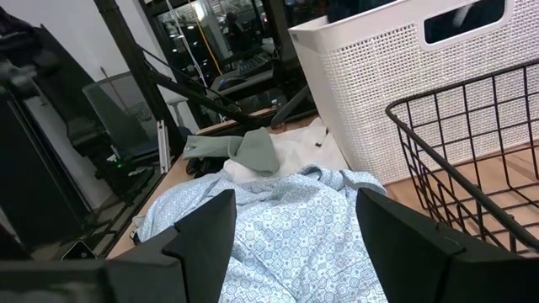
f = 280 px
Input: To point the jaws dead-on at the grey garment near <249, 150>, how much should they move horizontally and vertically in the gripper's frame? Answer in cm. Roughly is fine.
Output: left by 6 cm, then down by 12 cm
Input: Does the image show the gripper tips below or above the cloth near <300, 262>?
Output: above
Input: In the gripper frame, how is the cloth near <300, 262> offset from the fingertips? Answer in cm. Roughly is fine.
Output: right by 1 cm, then down by 11 cm, then forward by 9 cm
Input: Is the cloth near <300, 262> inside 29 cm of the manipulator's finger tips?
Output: yes
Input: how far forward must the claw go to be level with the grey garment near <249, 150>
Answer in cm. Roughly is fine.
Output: 39 cm
